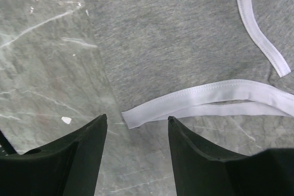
To grasp the grey cloth near column 170, row 49, the jaws have to slide right.
The grey cloth near column 170, row 49 lies ahead of the gripper tips, along the gripper axis, by 5.1 cm.
